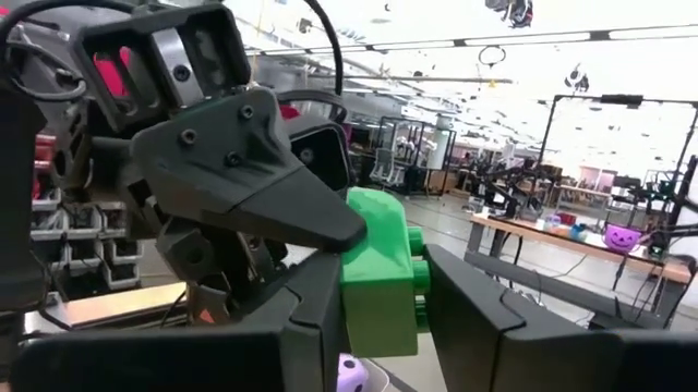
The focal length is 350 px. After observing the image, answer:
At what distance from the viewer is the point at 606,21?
377.1 centimetres

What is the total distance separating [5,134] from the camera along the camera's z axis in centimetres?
39.3

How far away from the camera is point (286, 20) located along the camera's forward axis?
4.95m

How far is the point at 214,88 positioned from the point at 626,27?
16.329 ft

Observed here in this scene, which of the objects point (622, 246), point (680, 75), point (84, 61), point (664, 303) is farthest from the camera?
point (680, 75)

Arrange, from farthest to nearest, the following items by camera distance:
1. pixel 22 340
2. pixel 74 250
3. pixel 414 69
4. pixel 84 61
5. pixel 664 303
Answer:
1. pixel 414 69
2. pixel 664 303
3. pixel 74 250
4. pixel 22 340
5. pixel 84 61

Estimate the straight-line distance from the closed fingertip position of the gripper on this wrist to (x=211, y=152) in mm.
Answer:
76

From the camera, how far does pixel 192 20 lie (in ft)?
0.44

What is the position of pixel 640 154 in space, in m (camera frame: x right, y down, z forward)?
(3.050, -0.459, 3.653)

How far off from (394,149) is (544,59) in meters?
2.41

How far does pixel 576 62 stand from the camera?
425.2cm

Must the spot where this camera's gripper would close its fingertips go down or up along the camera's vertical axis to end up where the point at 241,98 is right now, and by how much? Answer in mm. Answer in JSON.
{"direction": "up", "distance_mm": 58}

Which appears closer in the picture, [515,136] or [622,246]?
[622,246]

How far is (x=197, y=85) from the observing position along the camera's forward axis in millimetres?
139

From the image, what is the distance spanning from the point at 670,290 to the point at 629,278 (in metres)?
0.19

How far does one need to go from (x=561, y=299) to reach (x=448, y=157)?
3.59 metres

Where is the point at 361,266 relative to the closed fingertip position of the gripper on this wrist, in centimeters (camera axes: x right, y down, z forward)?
(-0.7, 0.0, -1.2)

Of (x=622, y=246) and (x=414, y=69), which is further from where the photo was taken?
(x=414, y=69)

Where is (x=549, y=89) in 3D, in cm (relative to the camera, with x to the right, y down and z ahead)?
(269.0, -146.0, 472.0)

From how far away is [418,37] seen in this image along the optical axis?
15.500 ft

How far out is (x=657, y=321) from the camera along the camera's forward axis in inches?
75.19

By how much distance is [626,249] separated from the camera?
216.9cm

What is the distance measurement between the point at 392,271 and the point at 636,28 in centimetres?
501.6

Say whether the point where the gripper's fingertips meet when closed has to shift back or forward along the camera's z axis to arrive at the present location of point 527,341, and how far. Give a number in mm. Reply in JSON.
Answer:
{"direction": "back", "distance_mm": 57}

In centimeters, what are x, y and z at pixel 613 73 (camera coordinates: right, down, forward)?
(308.0, -145.5, 407.0)

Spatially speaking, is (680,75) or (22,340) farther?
(680,75)

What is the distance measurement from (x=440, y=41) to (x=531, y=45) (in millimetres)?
1117
